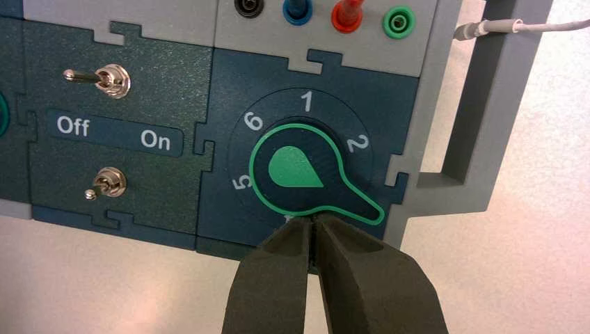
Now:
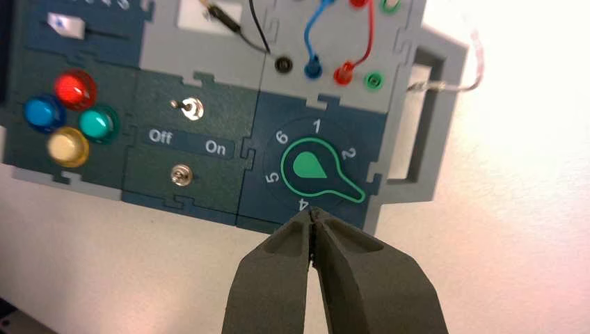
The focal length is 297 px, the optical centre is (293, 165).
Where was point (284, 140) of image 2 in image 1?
[257, 126]
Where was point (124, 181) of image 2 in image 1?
[32, 191]
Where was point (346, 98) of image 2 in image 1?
[353, 54]
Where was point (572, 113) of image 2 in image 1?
out of view
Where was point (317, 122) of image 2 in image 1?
[307, 94]
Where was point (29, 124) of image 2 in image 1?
out of view
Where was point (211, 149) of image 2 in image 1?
[150, 143]
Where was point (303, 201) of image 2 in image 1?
[289, 216]
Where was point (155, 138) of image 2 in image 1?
[66, 129]
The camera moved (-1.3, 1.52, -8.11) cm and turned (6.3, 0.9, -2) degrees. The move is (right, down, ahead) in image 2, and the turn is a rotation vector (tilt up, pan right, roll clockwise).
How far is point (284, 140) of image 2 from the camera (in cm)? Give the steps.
In image 1: (257, 126)
Lens distortion: small
With the camera's turn undone = (257, 126) rotated by (-6.3, -0.9, 2) degrees = (253, 158)
Disparity in x = 253 − 284 = -31 px
Pixels from centre = 253 − 293 = -40 px
Depth = (focal length × move right − pixels from centre × move ahead) ÷ disparity = (297 × (-1.3) − (-40) × (-8.11)) ÷ (-31) = (-386.1 − 324.4) ÷ (-31) = -710.5 ÷ (-31) = 22.9 cm
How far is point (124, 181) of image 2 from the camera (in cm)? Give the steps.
In image 1: (32, 191)
Lens distortion: small
With the camera's turn undone = (32, 191) rotated by (-6.3, -0.9, 2) degrees = (18, 215)
Disparity in x = 18 − 124 = -106 px
Pixels from centre = 18 − 293 = -275 px
Depth = (focal length × move right − pixels from centre × move ahead) ÷ disparity = (297 × (-1.3) − (-275) × (-8.11)) ÷ (-106) = (-386.1 − 2230.25) ÷ (-106) = -2616.35 ÷ (-106) = 24.7 cm
